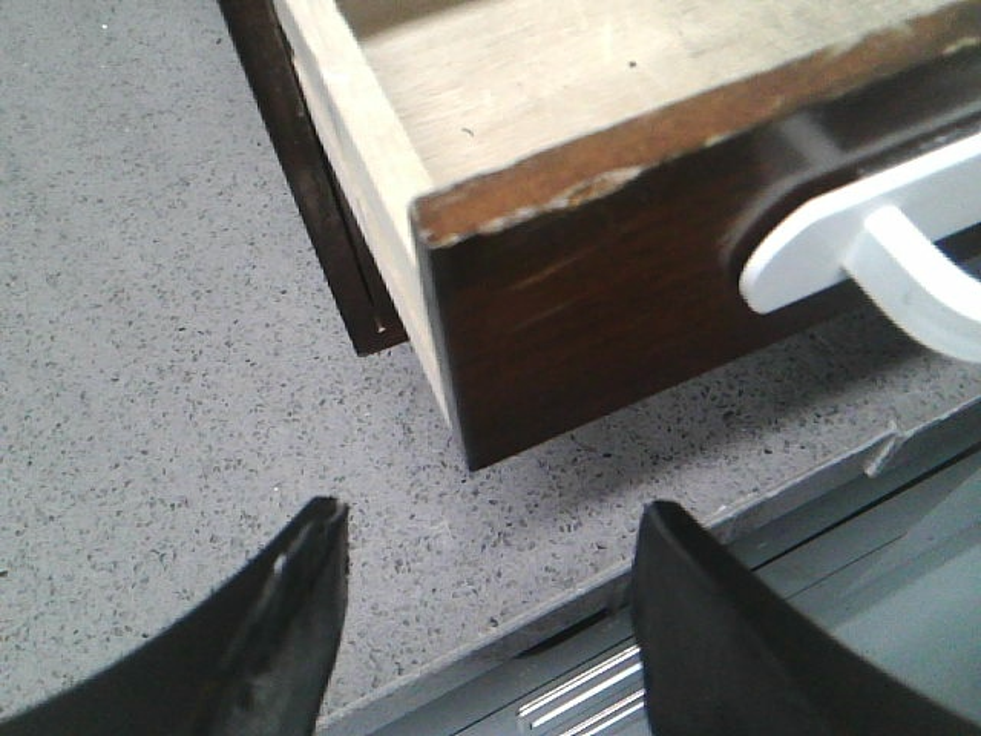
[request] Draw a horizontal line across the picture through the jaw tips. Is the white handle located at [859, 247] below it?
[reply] no
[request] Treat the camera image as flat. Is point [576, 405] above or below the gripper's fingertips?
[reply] above
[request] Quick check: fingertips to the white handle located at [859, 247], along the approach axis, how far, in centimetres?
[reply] 3.5
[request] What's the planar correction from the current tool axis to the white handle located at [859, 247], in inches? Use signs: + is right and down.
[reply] 2.6, -1.5
